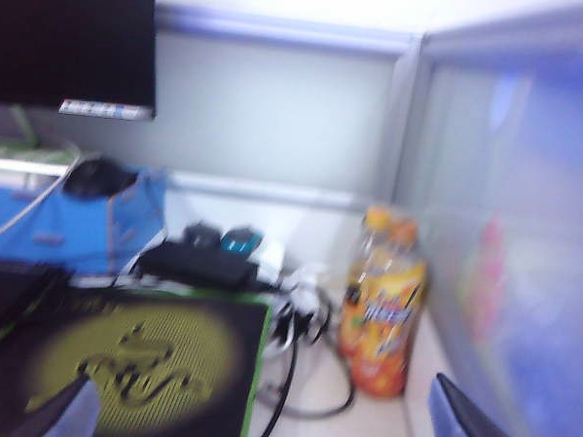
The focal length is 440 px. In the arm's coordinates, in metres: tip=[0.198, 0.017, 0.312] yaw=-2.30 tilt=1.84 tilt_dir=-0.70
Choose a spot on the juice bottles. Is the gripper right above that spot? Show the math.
Juice bottles: at (382, 310)
Spot straight below the gripper: below the picture
Offset right in the picture ≈ 0.108 m
Offset up in the picture ≈ 0.366 m
Picture right, in the arm's axes = (cos(yaw), sin(yaw)) = (cos(-2.30), sin(-2.30)) = (-0.666, -0.746)
Picture up, in the arm's axes = (-sin(yaw), cos(yaw)) = (0.746, -0.666)
Move = offset right × picture right + offset up × picture up = 0.108 × (-0.666, -0.746) + 0.366 × (0.746, -0.666) = (0.201, -0.324) m
Target = tip + move = (0.198, 0.017) + (0.201, -0.324) = (0.399, -0.307) m
Length of the move = √(0.201² + (-0.324)²) = 0.381 m
Lined up (within 0.02 m)? 0.381 ≥ 0.02, so no
